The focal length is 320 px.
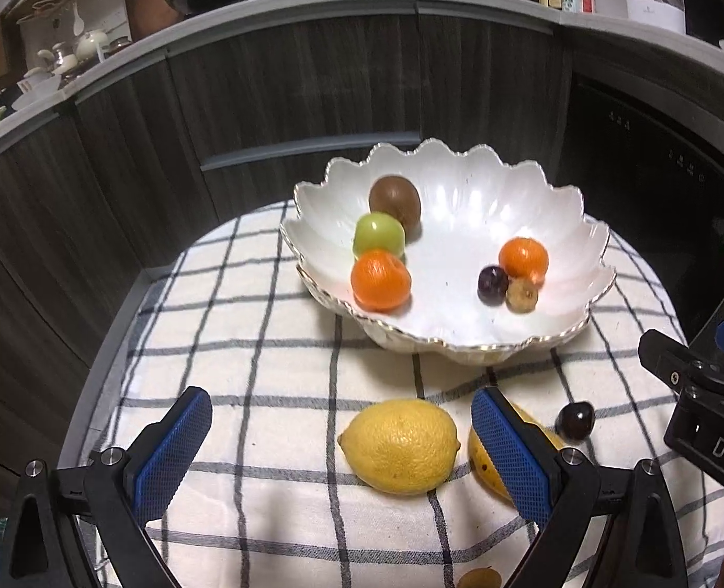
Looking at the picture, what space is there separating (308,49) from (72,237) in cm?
79.8

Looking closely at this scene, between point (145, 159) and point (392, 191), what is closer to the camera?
point (392, 191)

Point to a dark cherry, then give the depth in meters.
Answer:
(492, 285), 0.243 meters

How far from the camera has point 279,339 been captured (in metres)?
0.251

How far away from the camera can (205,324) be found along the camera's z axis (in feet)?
0.870

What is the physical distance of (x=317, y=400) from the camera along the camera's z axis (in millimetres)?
212

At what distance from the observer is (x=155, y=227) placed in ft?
2.823

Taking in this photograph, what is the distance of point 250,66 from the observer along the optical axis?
57.1 centimetres

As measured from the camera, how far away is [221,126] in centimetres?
67.1

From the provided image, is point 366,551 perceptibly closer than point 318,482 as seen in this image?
Yes

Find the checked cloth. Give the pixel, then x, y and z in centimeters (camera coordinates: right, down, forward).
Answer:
(251, 351), at (-8.7, 4.6, 24.3)

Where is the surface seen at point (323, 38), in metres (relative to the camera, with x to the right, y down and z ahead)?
(-0.075, -0.565, 0.540)

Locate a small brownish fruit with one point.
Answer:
[479,585]

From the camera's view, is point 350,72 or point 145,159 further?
point 145,159

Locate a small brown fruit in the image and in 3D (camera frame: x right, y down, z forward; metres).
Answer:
(522,295), at (0.127, 0.000, 0.231)

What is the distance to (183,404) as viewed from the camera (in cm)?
8.7

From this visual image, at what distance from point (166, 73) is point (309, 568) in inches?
36.12

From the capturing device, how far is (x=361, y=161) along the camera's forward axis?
768 millimetres

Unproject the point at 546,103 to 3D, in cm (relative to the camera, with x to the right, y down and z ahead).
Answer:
(49.3, -49.9, 63.3)

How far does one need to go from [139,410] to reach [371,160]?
13.37 inches

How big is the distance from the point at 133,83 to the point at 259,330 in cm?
79.7
